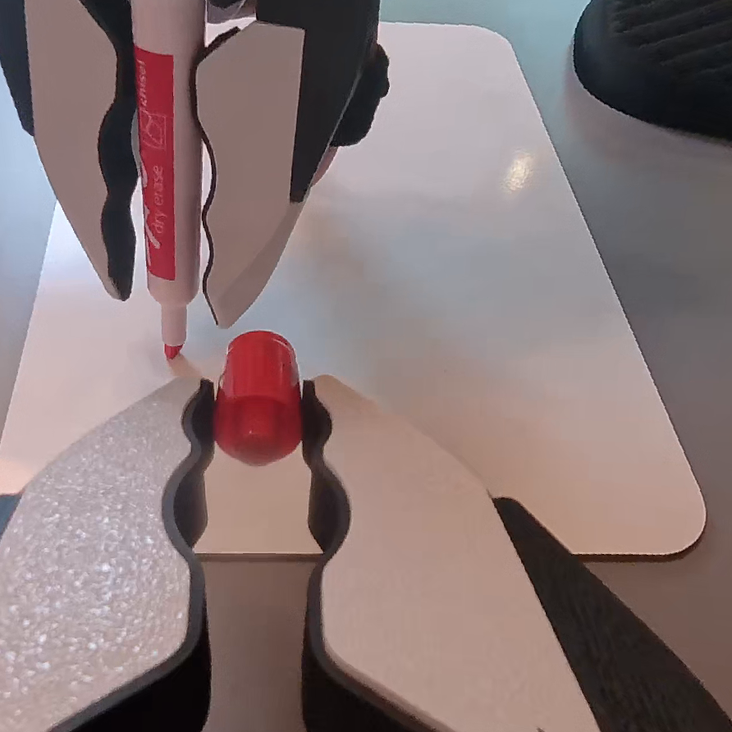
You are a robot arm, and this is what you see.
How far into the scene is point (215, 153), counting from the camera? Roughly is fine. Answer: About 17 cm
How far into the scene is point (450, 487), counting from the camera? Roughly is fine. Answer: About 10 cm
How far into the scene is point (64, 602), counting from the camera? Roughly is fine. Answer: About 7 cm
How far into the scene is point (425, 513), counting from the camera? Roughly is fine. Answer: About 9 cm
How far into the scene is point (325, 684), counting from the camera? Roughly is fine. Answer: About 7 cm
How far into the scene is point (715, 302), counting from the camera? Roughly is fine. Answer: About 30 cm
